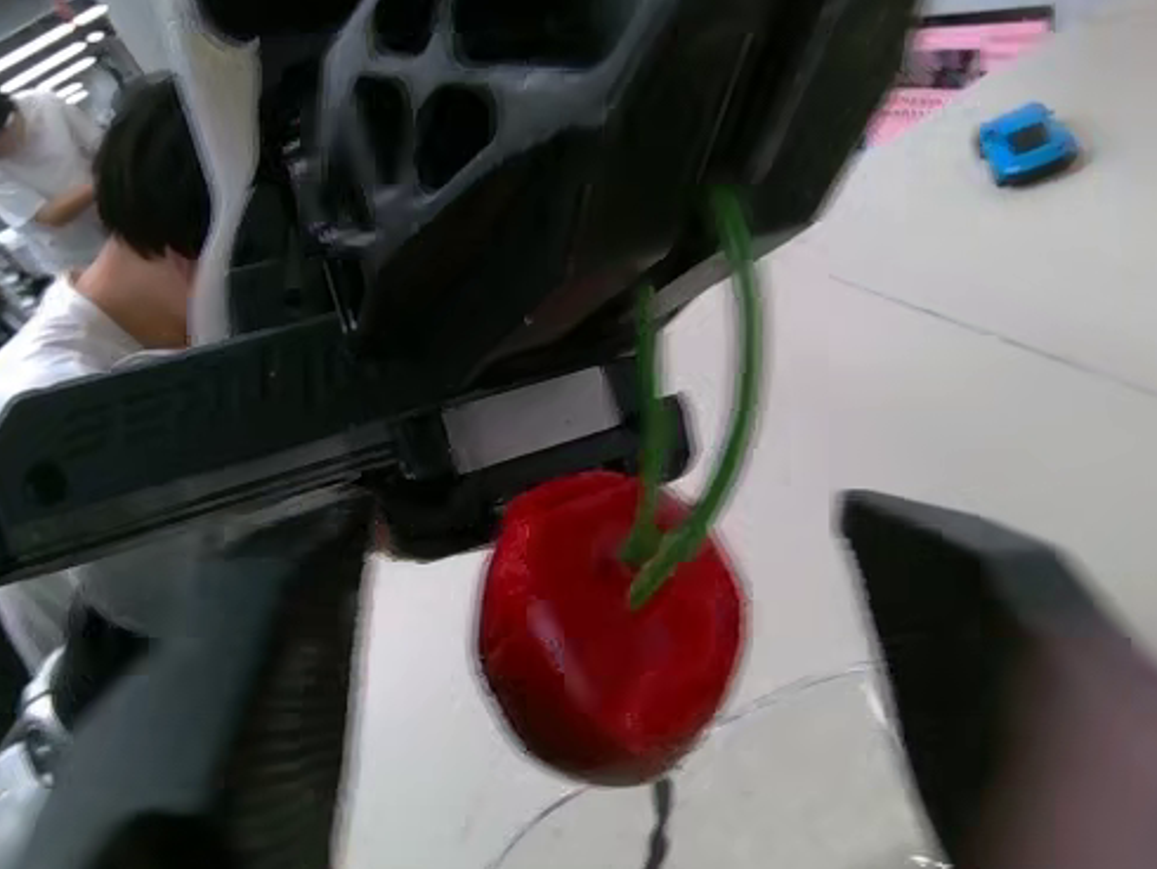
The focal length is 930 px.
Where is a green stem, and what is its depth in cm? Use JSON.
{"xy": [681, 544], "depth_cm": 8.7}
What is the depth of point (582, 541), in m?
0.087
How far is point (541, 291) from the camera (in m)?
0.066
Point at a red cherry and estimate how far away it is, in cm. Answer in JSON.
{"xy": [608, 690], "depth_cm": 8.2}
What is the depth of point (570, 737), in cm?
8.3
